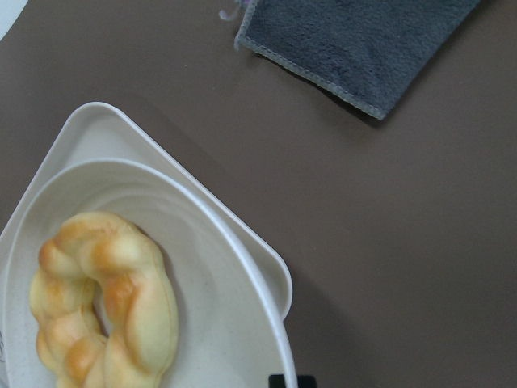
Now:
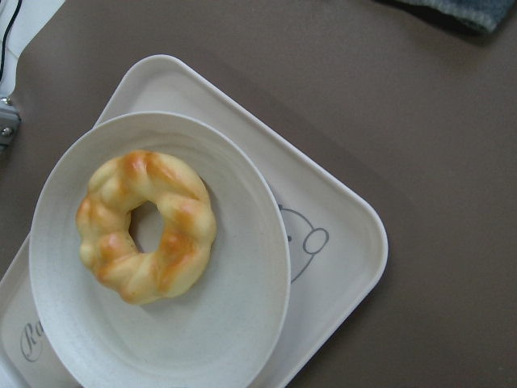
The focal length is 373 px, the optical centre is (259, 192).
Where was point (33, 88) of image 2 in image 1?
out of view
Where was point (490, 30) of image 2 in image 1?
[380, 118]
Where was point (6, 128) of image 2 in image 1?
out of view
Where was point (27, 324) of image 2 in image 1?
out of view
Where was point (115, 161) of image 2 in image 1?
moved
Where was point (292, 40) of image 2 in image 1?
[220, 99]
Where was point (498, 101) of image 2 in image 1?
[383, 177]
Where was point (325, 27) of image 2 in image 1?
[248, 91]
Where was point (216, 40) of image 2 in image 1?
[152, 89]
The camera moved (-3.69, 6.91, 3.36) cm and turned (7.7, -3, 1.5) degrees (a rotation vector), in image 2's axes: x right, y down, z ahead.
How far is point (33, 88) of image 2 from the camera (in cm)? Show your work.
Same point in image 1: out of view, so can't triangulate
Estimated depth ≈ 32.9 cm
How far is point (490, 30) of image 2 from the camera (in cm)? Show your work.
Same point in image 1: (380, 118)
Lens distortion: small
Corrected for the turn = (380, 118) rotated by (-7.7, 3, -1.5) degrees = (398, 165)
Parallax in y = 165 - 30 = 135 px
Pixels from centre = 165 - 192 = -27 px
Depth = (focal length · move down - pixels from centre · move ahead) / parallax = (373 · 6.91 - (-27) · 3.36) / 135 = (2577.43 - (-90.72)) / 135 = 2668.15 / 135 = 19.8 cm
